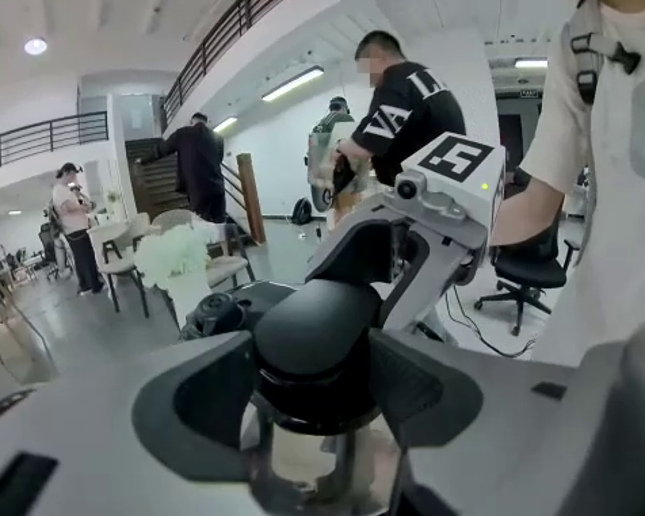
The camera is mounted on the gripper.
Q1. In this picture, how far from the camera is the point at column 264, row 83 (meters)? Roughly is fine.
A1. 2.53

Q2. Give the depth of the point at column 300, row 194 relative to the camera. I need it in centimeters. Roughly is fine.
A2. 357

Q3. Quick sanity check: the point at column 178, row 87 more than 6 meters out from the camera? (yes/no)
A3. No

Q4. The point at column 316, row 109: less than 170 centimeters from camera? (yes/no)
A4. No

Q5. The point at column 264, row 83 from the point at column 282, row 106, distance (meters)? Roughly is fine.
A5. 0.52

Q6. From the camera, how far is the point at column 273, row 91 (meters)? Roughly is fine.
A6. 2.35

